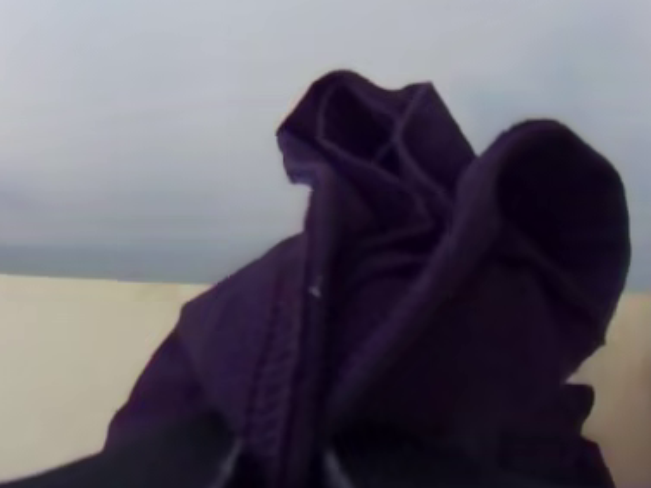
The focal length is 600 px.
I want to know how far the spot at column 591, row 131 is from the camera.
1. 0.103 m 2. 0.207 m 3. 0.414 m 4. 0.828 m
3

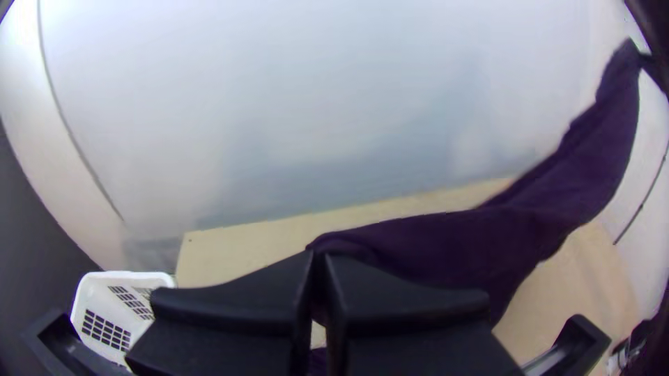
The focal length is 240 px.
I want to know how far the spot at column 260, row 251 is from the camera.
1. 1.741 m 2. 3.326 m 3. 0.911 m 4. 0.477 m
4

